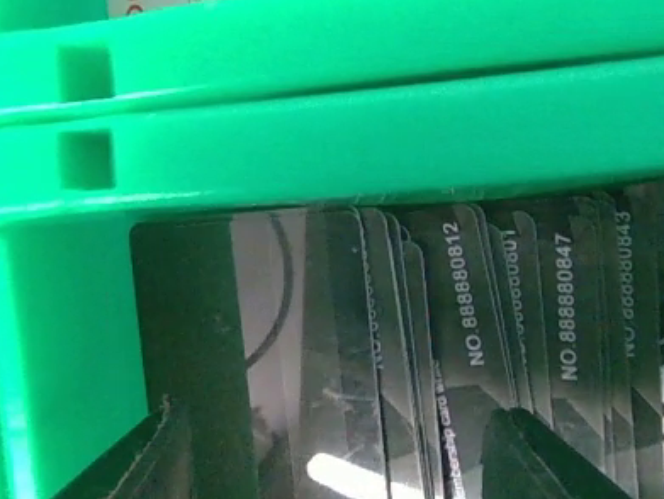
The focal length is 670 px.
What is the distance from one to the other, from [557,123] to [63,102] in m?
0.051

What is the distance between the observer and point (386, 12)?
6.4 centimetres

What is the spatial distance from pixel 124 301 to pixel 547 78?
0.101 m

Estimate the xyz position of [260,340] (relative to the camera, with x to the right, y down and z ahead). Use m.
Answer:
(-0.014, 0.018, 0.133)

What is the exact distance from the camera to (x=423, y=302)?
0.415 ft

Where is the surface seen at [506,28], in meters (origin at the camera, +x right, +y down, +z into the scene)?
(0.017, -0.021, 0.063)

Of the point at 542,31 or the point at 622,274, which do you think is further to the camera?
the point at 622,274

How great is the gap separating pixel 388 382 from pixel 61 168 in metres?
0.079

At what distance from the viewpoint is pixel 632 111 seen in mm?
62

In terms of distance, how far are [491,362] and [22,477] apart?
8.5 centimetres

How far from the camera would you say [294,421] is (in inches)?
5.26

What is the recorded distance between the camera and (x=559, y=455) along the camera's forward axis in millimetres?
75

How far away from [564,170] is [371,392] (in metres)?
0.077

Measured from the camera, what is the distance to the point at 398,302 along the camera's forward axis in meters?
0.127

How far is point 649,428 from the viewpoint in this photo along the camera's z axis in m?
0.124

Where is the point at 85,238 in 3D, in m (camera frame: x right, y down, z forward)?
(-0.047, -0.002, 0.126)

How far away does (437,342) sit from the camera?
0.127 meters

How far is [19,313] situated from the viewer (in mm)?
110

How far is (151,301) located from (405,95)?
0.090 meters

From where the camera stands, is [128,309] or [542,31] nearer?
[542,31]

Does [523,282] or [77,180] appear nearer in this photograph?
[77,180]
